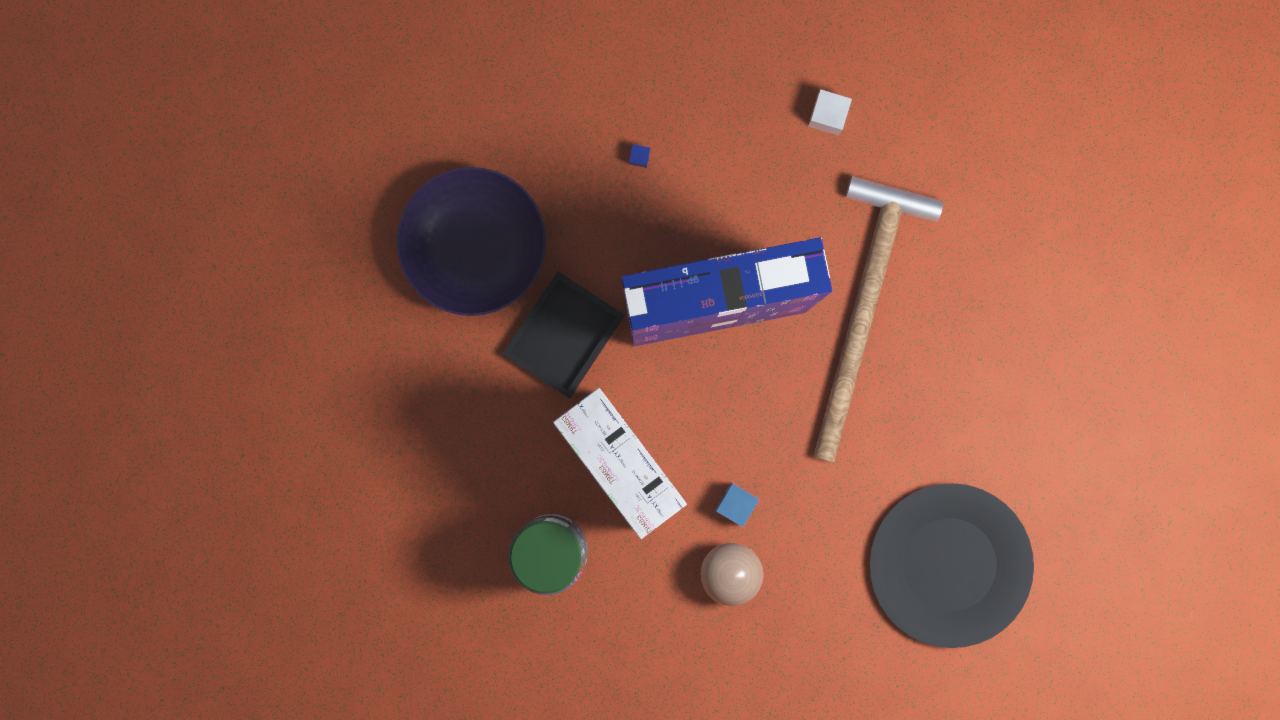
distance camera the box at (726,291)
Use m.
1.75
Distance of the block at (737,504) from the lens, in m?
2.00
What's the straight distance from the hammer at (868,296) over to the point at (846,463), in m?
0.20
